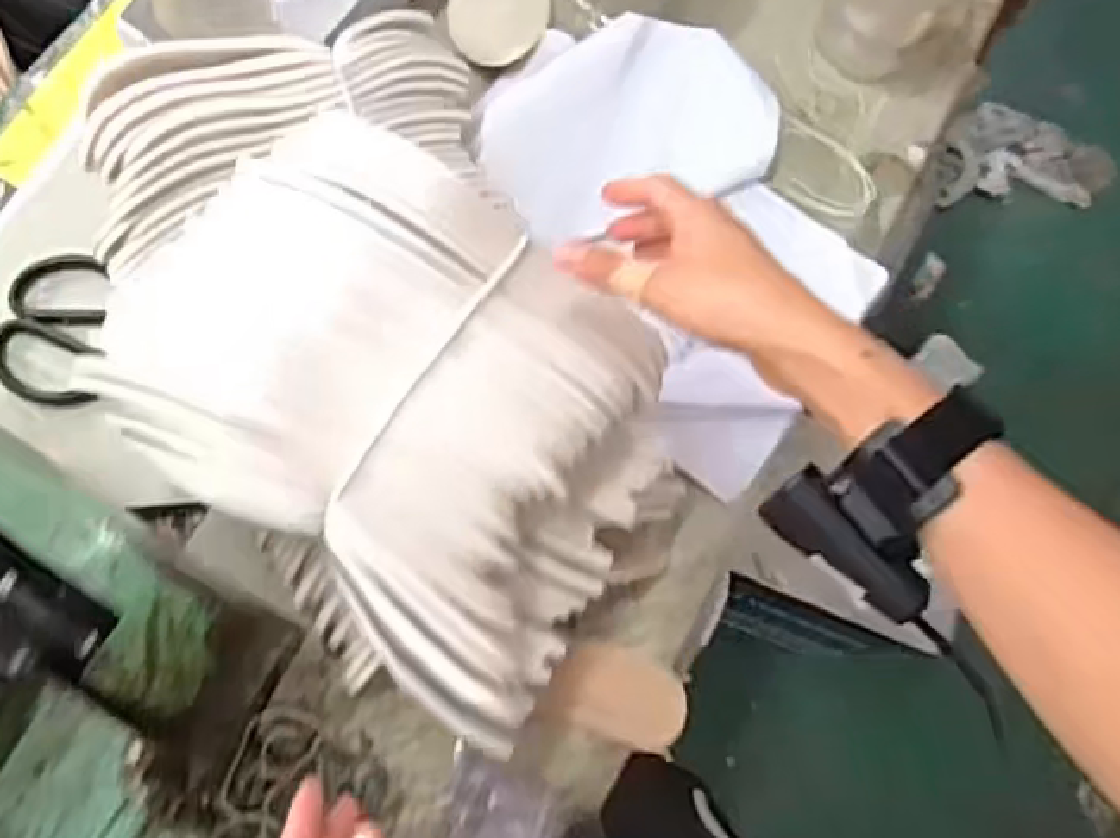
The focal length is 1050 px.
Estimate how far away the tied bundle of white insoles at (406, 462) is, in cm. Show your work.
Edges: (209, 197), (637, 575)
Actual size ~ 29.3 cm
Size in pixels = sqrt((637 - 209)**2 + (575 - 197)**2) = 571 px
Depth = focal length * actual size / size in pixels = 1050 * 29.3 / 571 = 53.9 cm
